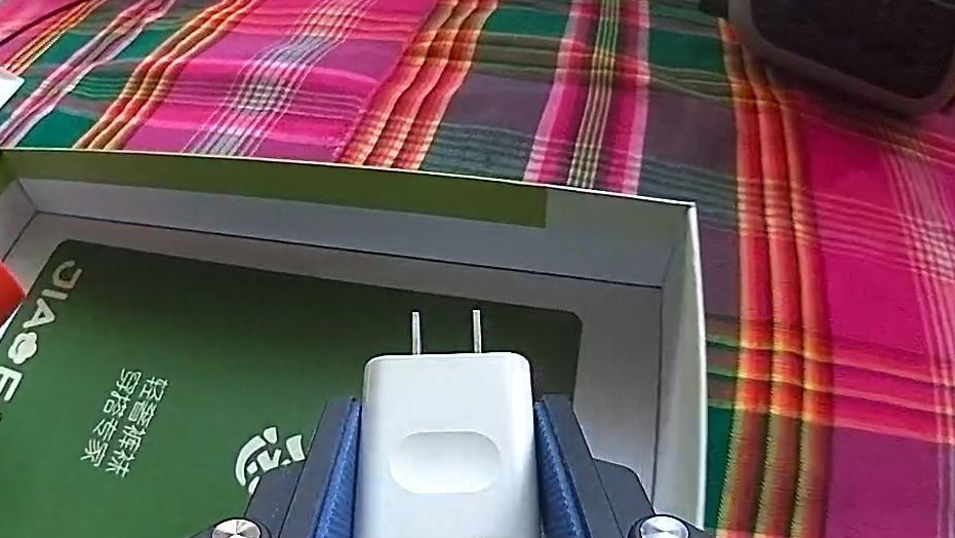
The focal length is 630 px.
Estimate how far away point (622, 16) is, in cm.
28.6
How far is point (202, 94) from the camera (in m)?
0.261
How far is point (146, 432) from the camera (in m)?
0.158
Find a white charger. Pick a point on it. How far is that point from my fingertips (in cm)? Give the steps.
Where the fingertips would meet: at (446, 429), depth ≈ 12.9 cm
White charger: at (447, 425), depth ≈ 11.2 cm
Forward = object depth - fingertip depth = 11.2 - 12.9 = -1.7 cm
Right of the fingertips ≈ 0.0 cm
Down from the fingertips ≈ -0.6 cm
Distance = √(forward² + right² + down²) = √((-1.7)² + 0.0² + (-0.6)²) = 1.8 cm
